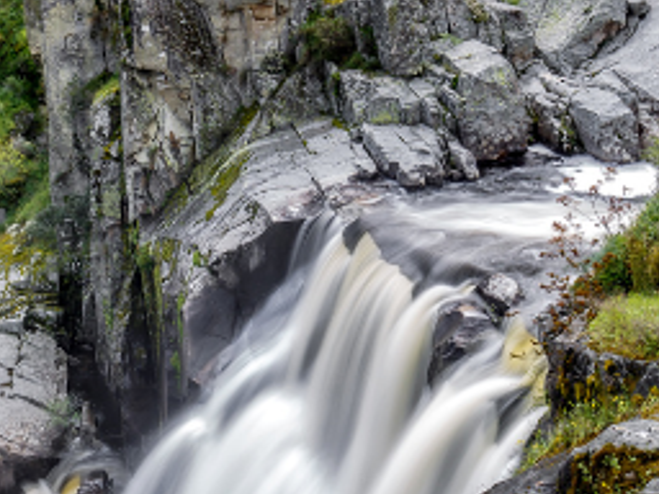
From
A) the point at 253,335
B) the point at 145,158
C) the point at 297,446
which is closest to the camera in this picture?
the point at 297,446

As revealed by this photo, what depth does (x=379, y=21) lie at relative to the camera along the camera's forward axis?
730 inches

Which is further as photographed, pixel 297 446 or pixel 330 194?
pixel 330 194

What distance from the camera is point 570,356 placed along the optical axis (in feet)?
29.4

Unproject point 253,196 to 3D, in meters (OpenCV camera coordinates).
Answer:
(-1.68, -1.07, 16.51)

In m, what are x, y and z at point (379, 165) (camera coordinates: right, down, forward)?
(0.86, -1.70, 16.86)

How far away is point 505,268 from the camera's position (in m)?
12.6

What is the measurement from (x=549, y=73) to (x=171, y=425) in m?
11.9

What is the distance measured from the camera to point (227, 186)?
56.7 ft

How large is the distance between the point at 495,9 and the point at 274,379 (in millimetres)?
11043

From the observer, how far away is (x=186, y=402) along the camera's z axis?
15.6 m

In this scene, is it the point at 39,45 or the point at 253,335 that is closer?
the point at 253,335

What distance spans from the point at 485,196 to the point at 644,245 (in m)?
5.92

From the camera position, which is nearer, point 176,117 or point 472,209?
point 472,209

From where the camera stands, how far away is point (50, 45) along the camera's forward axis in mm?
20495

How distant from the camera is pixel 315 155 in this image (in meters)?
17.4

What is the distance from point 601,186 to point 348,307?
5903mm

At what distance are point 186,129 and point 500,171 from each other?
22.9 feet

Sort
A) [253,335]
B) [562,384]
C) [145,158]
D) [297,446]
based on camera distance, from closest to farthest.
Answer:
[562,384]
[297,446]
[253,335]
[145,158]

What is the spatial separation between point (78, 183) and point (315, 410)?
11665 millimetres

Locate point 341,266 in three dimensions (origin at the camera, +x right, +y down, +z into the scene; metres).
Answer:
(0.07, 0.33, 14.56)

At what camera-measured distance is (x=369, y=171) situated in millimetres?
16643

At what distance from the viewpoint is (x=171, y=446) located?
1486cm
